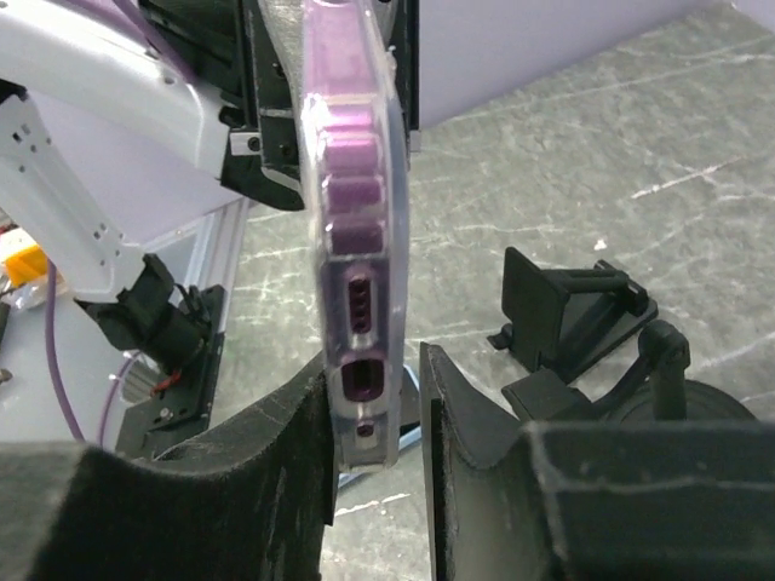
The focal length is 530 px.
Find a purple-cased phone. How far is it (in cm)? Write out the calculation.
Location: (351, 115)
Edge pixels: (312, 236), (408, 232)
Size in pixels = sqrt((408 - 312)^2 + (236 - 232)^2) = 96 px
Actual size: about 1.1 cm
Distance from the camera = focal length * actual size / size in pixels = 530 * 1.1 / 96 = 6.1 cm
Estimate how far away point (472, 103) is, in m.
0.74
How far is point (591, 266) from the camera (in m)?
0.48
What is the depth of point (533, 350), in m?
0.41
